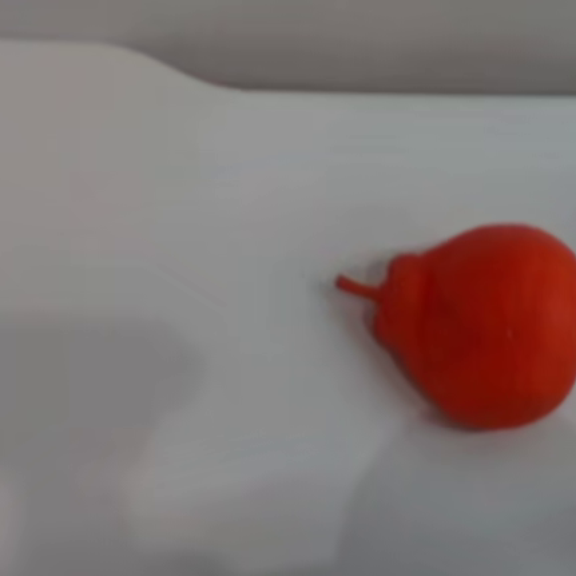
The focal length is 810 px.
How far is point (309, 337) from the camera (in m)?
0.33
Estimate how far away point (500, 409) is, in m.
0.31
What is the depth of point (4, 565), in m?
0.25
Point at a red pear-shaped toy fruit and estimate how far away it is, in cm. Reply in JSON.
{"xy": [485, 322], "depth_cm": 30.3}
